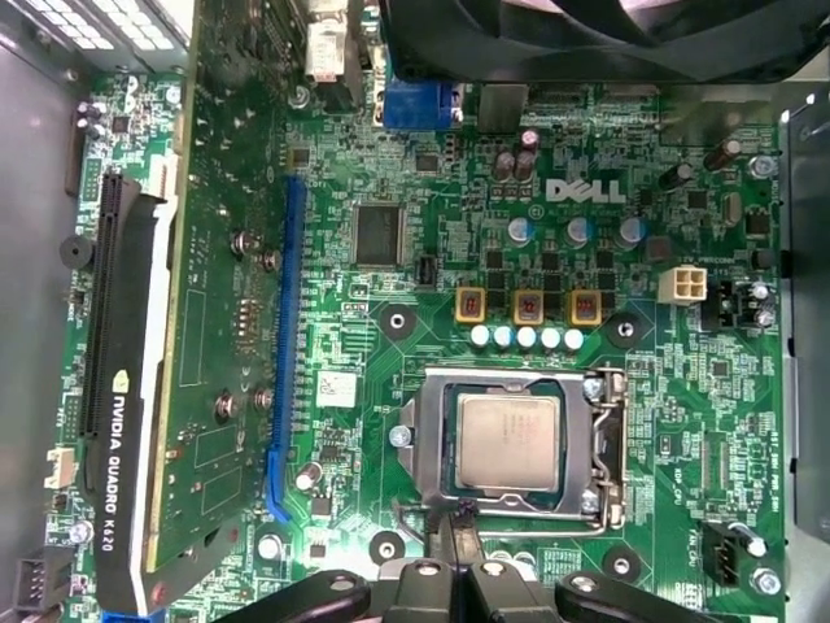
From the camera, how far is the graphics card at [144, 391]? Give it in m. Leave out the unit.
0.105
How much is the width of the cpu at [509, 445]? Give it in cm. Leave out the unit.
3.2
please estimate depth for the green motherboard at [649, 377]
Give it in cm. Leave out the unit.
16.7
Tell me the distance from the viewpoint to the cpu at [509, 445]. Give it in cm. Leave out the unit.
16.2
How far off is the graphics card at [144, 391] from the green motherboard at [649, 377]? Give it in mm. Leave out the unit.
146
